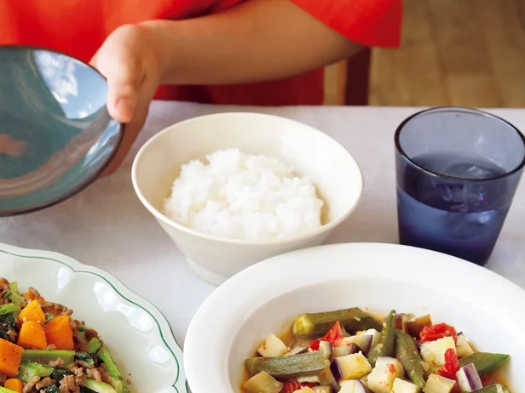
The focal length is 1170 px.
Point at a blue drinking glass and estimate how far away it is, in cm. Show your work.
Pixel: (457, 179)
Edge pixels: (447, 252), (467, 109)
Size in the image = √((467 − 447)² + (252 − 109)²) = 144 px
Actual size ≈ 9.7 cm
Distance = focal length × actual size ÷ size in the image = 1170 × 9.7 ÷ 144 = 78.8 cm
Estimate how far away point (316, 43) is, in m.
0.98
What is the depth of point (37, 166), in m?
0.87
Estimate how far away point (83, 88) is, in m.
0.89
